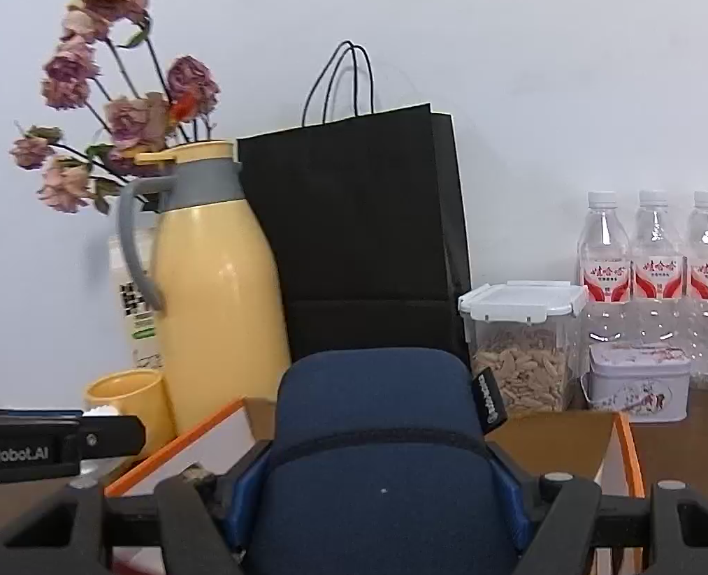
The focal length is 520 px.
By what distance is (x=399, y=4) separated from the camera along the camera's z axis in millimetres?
600

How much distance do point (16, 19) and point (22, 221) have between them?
1.571 ft

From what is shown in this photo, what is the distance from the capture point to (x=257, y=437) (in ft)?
1.53

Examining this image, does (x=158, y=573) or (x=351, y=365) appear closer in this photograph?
(x=351, y=365)

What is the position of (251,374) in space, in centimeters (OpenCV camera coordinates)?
(-10.3, 8.6, 50.6)

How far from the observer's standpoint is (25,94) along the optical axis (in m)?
0.91

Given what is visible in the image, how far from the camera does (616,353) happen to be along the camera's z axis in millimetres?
483

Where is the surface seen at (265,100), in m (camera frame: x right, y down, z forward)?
(-0.125, -0.264, 0.695)

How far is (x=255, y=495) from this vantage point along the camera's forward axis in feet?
0.33

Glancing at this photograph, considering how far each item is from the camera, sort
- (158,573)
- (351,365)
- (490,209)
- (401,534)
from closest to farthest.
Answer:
1. (401,534)
2. (351,365)
3. (158,573)
4. (490,209)

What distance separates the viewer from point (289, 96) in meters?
0.68

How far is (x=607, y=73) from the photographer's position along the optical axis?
525 mm

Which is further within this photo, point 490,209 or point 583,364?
point 490,209

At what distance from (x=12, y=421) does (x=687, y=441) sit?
509 mm

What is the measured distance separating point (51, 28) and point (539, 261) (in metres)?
1.02

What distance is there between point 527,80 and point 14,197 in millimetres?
1041

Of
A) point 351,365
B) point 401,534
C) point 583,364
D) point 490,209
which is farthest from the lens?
point 490,209

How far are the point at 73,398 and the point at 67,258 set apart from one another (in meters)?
0.31

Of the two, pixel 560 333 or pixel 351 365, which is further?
pixel 560 333

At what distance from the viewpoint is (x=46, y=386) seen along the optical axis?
1040mm

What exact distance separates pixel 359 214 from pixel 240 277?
0.15 m

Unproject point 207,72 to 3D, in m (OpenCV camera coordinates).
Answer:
(-0.162, -0.239, 0.525)

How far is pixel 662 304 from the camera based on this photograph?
0.50 meters
